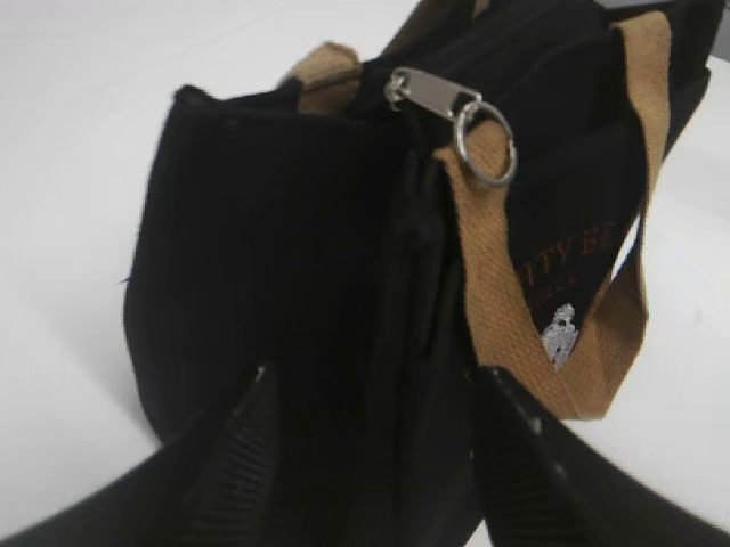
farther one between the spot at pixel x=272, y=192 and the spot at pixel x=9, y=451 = The spot at pixel x=9, y=451
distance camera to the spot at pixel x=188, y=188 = 16.2cm
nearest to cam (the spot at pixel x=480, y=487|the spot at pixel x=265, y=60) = The spot at pixel x=480, y=487
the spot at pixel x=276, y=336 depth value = 18.0cm
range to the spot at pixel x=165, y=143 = 16.3cm
